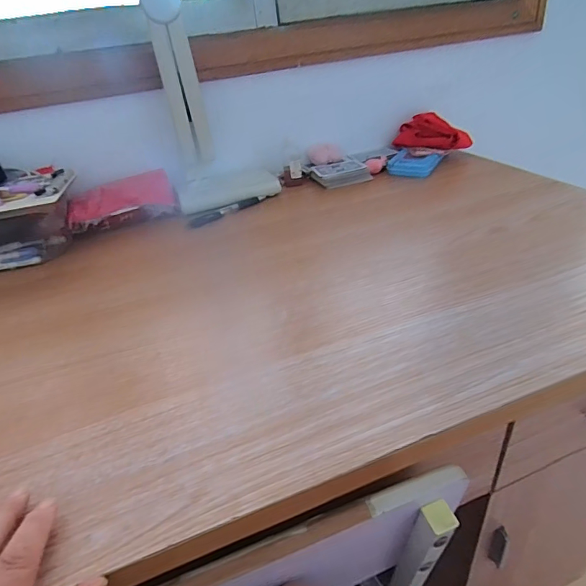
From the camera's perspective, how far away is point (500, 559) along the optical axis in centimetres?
52.3

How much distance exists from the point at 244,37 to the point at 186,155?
20.5 cm

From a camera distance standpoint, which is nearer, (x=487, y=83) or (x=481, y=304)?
(x=481, y=304)

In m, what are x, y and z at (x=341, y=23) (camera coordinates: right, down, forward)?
(0.081, -0.451, 0.703)

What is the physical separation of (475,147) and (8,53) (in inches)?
52.24

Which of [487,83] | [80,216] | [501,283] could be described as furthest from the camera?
[487,83]

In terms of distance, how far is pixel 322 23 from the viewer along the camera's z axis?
27.23 inches

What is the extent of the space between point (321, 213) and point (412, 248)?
175 mm

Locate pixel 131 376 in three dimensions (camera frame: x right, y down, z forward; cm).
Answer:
(-14.3, 7.4, 37.3)

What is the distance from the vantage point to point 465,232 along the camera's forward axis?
1.746 feet

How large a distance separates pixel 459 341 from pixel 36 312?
0.451 meters

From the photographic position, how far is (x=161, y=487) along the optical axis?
27.8 cm

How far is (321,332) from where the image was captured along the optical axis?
1.291ft

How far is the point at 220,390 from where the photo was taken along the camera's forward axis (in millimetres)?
347

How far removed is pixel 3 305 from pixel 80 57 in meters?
0.375

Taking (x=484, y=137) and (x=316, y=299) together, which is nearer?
(x=316, y=299)

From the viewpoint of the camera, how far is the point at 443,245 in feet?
1.669

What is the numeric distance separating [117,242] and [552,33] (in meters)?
1.241

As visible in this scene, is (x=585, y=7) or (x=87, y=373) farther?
(x=585, y=7)

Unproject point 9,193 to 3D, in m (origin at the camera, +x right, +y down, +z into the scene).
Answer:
(-0.348, -0.123, 0.517)

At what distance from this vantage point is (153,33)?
55.8 cm

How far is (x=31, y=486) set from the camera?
28.5 cm

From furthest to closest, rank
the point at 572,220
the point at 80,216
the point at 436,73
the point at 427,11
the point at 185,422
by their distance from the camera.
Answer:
1. the point at 436,73
2. the point at 427,11
3. the point at 80,216
4. the point at 572,220
5. the point at 185,422
